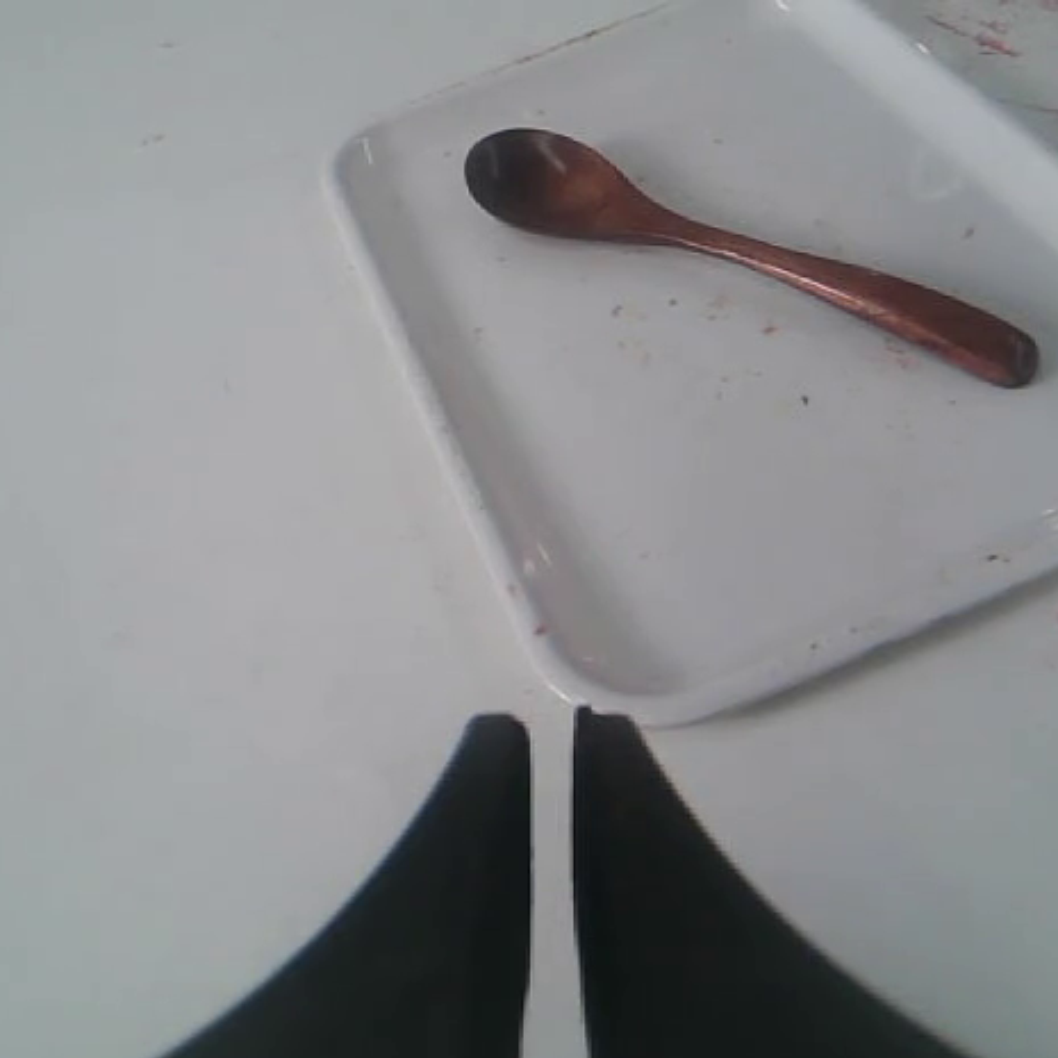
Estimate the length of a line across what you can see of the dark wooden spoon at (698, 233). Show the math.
Real size ≈ 22.6 cm
Edges: (466, 157), (1035, 344)
Apparent size = √((1035 − 466)² + (344 − 157)²) = 599 px
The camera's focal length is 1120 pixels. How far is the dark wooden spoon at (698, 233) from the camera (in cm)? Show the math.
Depth = focal length × real size / apparent size = 1120 × 22.6 / 599 = 42.3 cm
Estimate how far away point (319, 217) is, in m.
0.48
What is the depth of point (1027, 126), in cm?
43.9
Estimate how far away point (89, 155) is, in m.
0.53
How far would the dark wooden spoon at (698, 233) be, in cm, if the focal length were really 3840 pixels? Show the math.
Depth = focal length × real size / apparent size = 3840 × 22.6 / 599 = 144.9 cm
